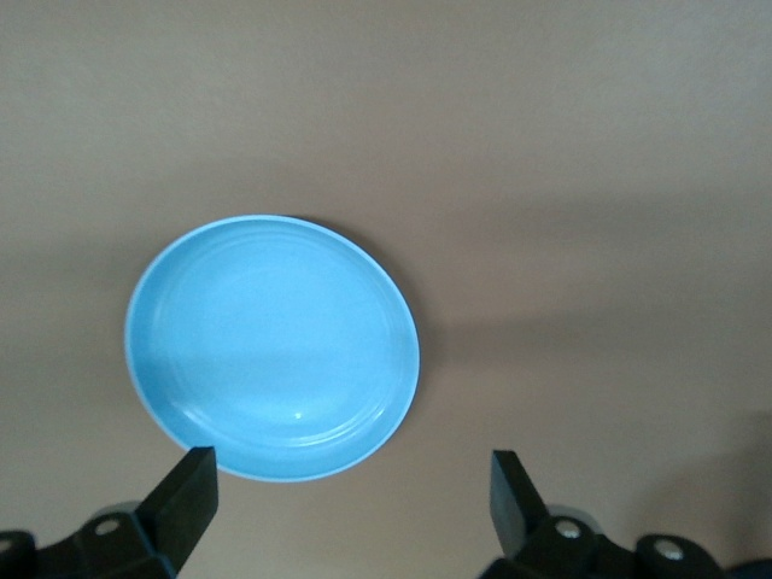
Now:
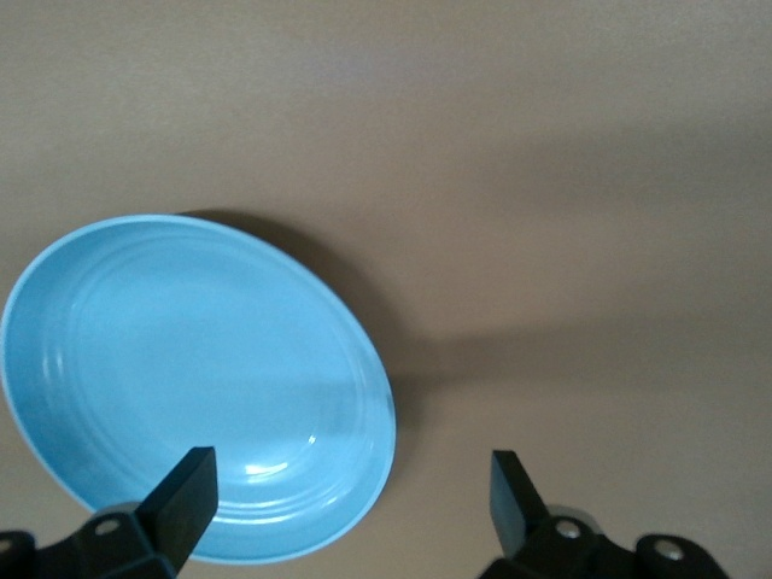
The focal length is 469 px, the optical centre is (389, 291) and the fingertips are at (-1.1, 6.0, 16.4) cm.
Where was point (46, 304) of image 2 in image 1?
[166, 278]
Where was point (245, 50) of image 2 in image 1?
[335, 110]
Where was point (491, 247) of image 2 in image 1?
[496, 261]
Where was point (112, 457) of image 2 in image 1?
[190, 402]
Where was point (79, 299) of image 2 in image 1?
[189, 275]
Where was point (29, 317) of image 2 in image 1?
[153, 287]
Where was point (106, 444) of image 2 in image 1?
[189, 391]
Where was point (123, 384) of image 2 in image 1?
[209, 342]
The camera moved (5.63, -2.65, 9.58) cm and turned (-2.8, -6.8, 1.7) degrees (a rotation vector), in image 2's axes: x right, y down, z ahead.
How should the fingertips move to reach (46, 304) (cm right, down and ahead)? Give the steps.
Match in image 1: (166, 278)
Lens distortion: small
Without the rotation = (166, 278) rotated by (2.8, 6.8, -1.7) degrees = (230, 262)
Parallax in x = 230 - 46 = 184 px
Pixels from centre = 230 - 389 = -159 px
Depth = (focal length × move right - pixels from centre × move ahead) / parallax = (469 × 5.63 - (-159) × 9.58) / 184 = (2640.47 - (-1523.22)) / 184 = 4163.69 / 184 = 22.6 cm
Right of the camera ≈ -16.8 cm
Down from the camera ≈ 0.6 cm
Offset = (right, down, depth) - fingertips = (-16.8, 0.6, 22.6) - (-1.1, 6.0, 16.4) = (-15.7, -5.4, 6.2) cm
Between the fingers? no
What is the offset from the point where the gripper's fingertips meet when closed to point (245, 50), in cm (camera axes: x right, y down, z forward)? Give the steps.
Match in image 1: (335, 110)
Lens distortion: small
Without the rotation = (335, 110) rotated by (2.8, 6.8, -1.7) degrees = (385, 85)
Parallax in x = 385 - 245 = 140 px
Pixels from centre = 385 - 389 = -4 px
Depth = (focal length × move right - pixels from centre × move ahead) / parallax = (469 × 5.63 - (-4) × 9.58) / 140 = (2640.47 - (-38.32)) / 140 = 2678.79 / 140 = 19.1 cm
Right of the camera ≈ -5.9 cm
Down from the camera ≈ -10.0 cm
Offset = (right, down, depth) - fingertips = (-5.9, -10.0, 19.1) - (-1.1, 6.0, 16.4) = (-4.8, -16.0, 2.7) cm
Between the fingers? no
